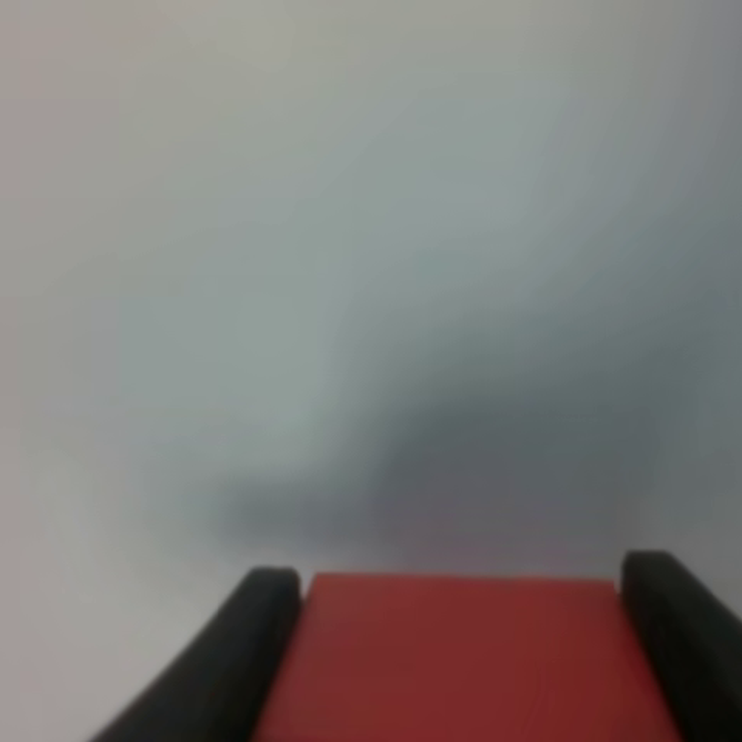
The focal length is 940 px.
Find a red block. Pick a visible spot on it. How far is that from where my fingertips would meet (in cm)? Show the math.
Where the fingertips would meet: at (438, 606), depth ≈ 12.0 cm
Red block: at (396, 657), depth ≈ 10.5 cm
Ahead = object depth − fingertip depth = 10.5 − 12.0 = -1.5 cm
Right of the fingertips ≈ -0.5 cm
Down from the fingertips ≈ 0.2 cm
Distance = √(ahead² + right² + down²) = √((-1.5)² + (-0.5)² + 0.2²) = 1.6 cm
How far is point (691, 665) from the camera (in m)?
0.093
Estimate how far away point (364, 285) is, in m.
0.149
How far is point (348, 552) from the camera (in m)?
0.154
